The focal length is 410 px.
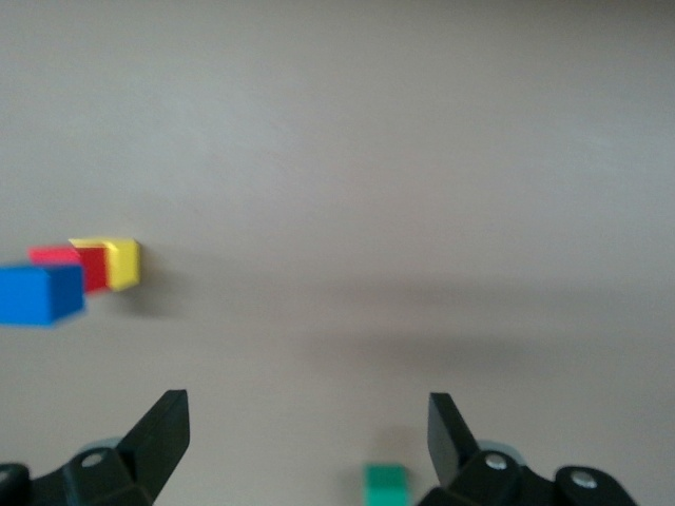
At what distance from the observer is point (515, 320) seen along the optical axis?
1.629ft

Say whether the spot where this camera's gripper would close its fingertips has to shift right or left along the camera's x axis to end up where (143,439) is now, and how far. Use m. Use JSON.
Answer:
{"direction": "left", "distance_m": 0.046}

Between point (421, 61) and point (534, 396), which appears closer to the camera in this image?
point (421, 61)

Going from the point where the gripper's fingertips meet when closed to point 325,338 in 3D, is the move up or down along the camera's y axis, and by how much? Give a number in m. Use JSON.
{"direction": "down", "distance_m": 0.044}

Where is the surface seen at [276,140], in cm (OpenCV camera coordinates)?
(-7.3, -13.1, 46.8)

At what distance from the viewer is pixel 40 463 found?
1.730 ft

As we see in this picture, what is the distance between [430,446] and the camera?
5.61 inches

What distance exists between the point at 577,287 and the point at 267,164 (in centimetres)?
39.8

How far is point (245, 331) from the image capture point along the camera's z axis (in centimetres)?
50.1

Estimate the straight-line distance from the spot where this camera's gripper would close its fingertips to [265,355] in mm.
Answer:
357

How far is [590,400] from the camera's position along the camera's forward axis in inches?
20.06

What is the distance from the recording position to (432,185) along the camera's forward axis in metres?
0.475

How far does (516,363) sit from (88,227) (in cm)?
54.6

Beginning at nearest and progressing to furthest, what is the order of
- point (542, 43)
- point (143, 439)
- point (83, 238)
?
point (143, 439)
point (542, 43)
point (83, 238)

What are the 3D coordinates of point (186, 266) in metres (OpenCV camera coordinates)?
(-0.185, 0.014, 0.490)

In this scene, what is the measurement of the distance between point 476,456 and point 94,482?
97 mm

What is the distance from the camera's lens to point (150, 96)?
461mm

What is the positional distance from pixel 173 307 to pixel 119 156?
7.40 inches

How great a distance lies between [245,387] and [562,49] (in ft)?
1.786

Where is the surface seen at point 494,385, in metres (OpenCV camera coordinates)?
(0.192, 0.164, 0.508)

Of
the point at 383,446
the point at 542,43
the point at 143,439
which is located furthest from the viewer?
the point at 383,446

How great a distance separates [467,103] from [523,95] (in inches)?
2.52

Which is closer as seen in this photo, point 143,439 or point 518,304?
point 143,439

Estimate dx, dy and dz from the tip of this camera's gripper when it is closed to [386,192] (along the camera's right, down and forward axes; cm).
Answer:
(6.5, -13.2, 31.3)

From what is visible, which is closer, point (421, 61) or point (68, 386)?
point (421, 61)

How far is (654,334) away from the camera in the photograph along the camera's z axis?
498mm

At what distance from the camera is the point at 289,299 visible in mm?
495
